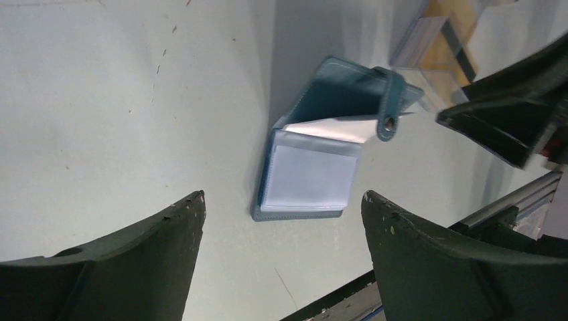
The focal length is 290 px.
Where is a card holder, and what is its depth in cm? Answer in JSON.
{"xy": [356, 97], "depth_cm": 21.9}
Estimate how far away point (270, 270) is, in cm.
28.2
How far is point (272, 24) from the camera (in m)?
0.209
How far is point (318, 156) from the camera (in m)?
0.261
